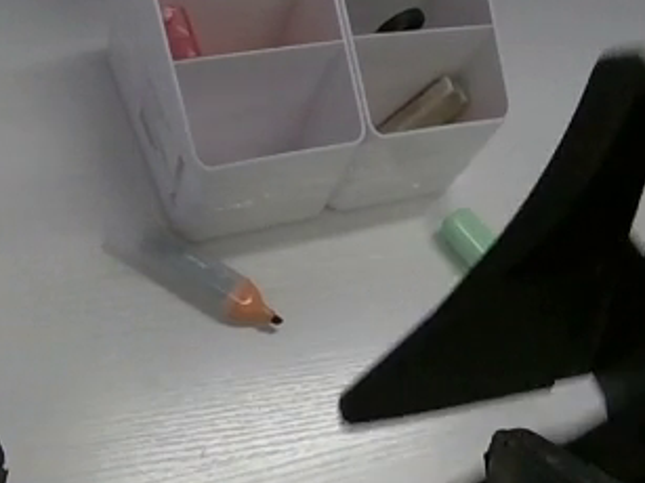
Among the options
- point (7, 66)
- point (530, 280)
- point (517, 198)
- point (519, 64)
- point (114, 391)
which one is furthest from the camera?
point (519, 64)

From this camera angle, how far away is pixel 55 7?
0.51 metres

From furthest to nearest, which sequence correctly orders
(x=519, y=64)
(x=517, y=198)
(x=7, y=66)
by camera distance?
(x=519, y=64)
(x=517, y=198)
(x=7, y=66)

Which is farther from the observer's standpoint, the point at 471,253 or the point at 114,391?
the point at 471,253

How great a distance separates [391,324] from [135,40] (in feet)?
0.67

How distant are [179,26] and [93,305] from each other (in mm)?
147

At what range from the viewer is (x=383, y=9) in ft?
1.65

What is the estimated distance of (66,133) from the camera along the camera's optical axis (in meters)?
0.46

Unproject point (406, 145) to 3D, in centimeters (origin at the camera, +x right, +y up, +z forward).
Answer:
(4.4, 4.9, 44.9)

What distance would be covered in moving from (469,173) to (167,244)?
20.8 centimetres

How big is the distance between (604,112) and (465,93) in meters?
0.30

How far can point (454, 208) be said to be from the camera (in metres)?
0.52

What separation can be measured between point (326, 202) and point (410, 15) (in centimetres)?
10.9

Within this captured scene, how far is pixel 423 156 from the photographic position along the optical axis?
18.52 inches

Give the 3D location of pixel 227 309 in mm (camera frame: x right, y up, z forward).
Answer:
(-50, -36, 428)

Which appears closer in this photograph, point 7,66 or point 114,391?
point 114,391

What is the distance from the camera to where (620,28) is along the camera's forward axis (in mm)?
664

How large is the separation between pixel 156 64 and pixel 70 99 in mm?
92

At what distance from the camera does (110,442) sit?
37.8 centimetres

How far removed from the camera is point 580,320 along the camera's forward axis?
22.6 cm

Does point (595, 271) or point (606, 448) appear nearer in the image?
point (606, 448)

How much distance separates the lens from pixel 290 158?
0.41 meters

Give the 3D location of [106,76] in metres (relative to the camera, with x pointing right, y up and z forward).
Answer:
(-0.127, 0.095, 0.490)
